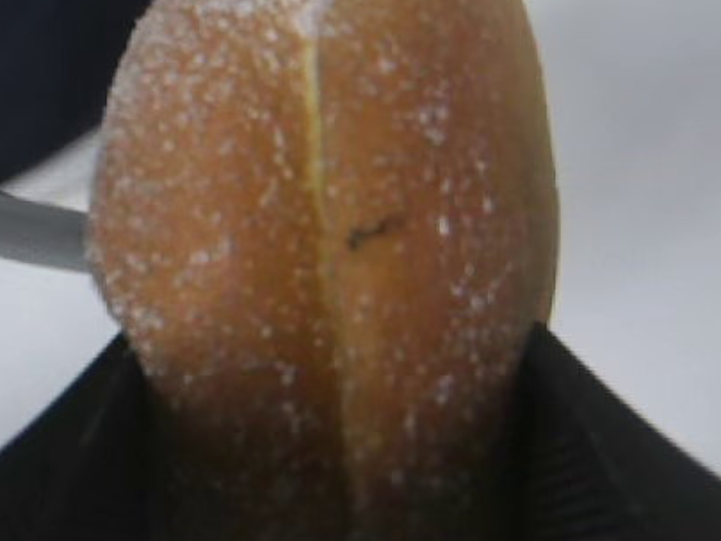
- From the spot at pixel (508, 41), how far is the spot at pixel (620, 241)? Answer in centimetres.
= 25.2
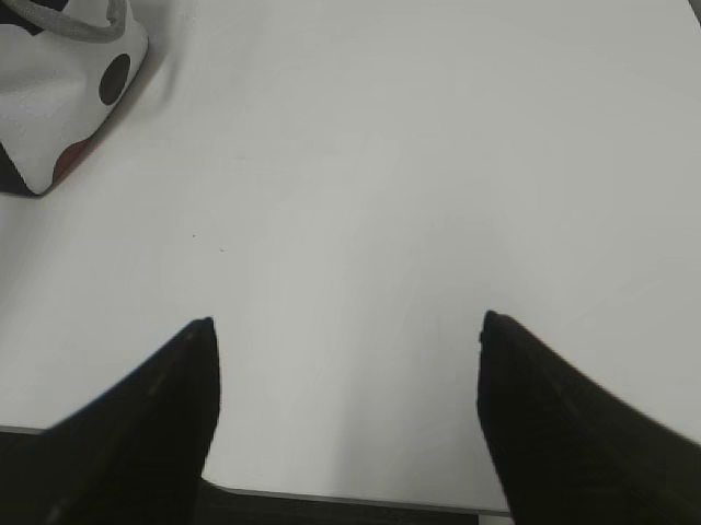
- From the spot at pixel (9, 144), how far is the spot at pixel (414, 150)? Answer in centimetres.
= 32.0
